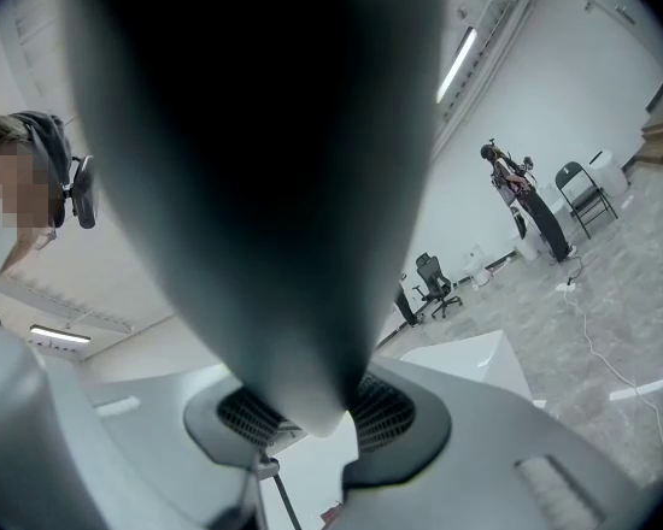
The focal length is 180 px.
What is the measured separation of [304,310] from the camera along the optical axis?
0.06m

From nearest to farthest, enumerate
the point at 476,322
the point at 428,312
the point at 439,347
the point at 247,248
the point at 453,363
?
1. the point at 247,248
2. the point at 453,363
3. the point at 439,347
4. the point at 476,322
5. the point at 428,312

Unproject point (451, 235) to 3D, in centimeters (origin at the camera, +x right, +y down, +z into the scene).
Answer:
(266.2, -64.6, 361.3)

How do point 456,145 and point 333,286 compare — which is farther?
point 456,145

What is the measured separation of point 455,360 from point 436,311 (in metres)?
2.82

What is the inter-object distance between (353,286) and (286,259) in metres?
0.02

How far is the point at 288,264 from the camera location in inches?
2.03

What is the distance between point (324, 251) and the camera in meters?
0.05

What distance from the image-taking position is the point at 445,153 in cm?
292.1

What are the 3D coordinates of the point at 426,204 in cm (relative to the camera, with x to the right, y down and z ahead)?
(217.6, -138.6, 380.3)

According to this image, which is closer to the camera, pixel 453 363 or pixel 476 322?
pixel 453 363

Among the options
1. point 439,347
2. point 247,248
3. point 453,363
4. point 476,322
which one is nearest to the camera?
point 247,248

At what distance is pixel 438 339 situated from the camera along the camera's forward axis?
239.8cm

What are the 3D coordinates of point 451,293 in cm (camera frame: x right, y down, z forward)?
(271.0, 64.1, 368.6)

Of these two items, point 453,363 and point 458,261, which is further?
point 458,261

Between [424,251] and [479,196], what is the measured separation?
1.88 m

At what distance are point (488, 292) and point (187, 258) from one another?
3595 mm

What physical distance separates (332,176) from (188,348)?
4240 millimetres

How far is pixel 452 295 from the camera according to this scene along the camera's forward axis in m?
3.53

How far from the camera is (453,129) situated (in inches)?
93.04

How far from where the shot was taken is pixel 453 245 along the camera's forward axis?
143.73 inches

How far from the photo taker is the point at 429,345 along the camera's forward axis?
2410 mm

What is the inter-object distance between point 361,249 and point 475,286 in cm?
397.2
